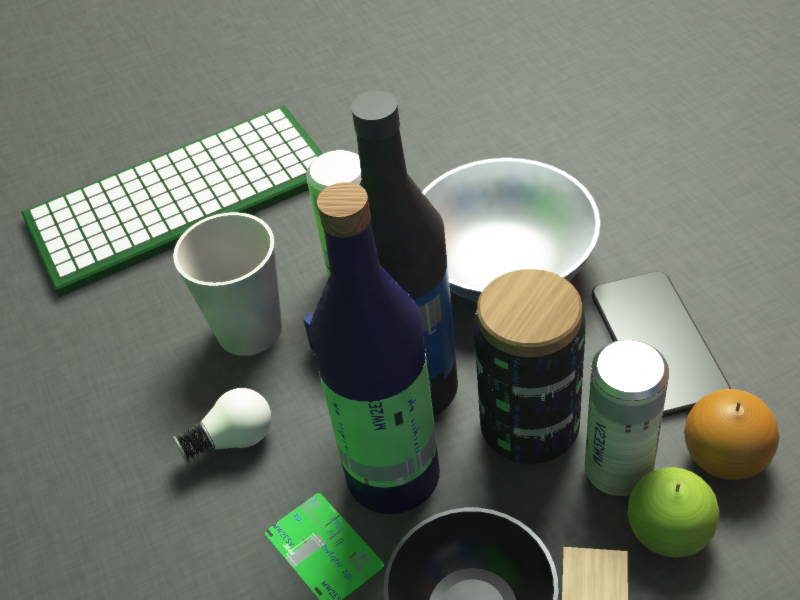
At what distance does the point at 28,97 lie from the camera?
1231 mm

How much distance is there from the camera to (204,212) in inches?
41.27

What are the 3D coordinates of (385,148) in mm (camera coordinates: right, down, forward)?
(-9, -99, 684)

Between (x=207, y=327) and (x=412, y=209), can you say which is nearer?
(x=412, y=209)

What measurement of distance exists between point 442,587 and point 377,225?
271mm

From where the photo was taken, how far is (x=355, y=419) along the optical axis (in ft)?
2.380

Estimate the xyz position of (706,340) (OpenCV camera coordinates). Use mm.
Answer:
(264, 35, 901)

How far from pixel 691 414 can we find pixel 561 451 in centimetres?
10.4

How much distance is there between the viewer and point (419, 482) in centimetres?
79.8

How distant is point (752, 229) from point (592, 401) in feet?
1.102

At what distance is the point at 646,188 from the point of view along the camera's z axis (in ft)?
3.384

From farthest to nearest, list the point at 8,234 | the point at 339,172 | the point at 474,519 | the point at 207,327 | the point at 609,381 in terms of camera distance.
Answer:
the point at 8,234, the point at 207,327, the point at 339,172, the point at 474,519, the point at 609,381

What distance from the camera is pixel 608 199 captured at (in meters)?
1.026

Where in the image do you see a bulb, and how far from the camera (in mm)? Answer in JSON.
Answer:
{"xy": [228, 424], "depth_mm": 840}

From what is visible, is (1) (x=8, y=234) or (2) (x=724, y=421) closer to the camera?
(2) (x=724, y=421)

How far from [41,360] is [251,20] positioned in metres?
0.542

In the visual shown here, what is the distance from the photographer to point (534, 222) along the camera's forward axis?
1000mm

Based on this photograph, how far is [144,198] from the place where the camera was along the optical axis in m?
1.066

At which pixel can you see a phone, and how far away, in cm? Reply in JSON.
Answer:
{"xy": [666, 330], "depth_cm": 90.2}
